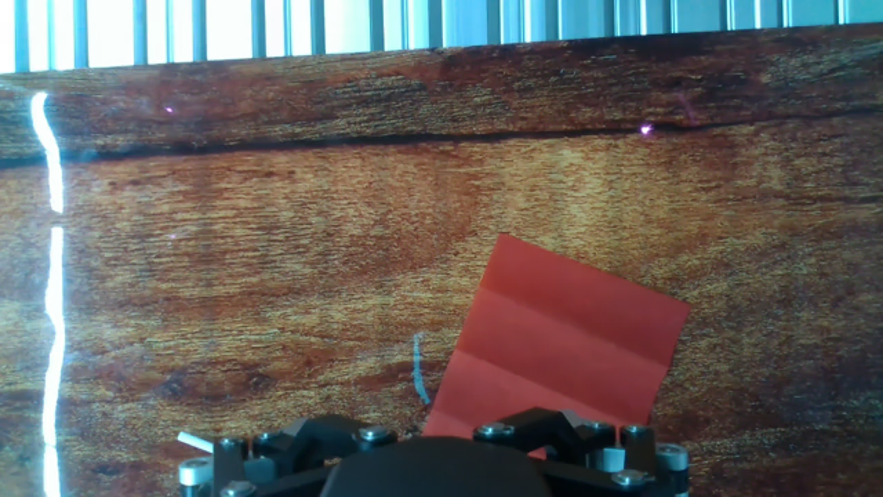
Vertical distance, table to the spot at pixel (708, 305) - 0 cm
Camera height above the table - 43 cm
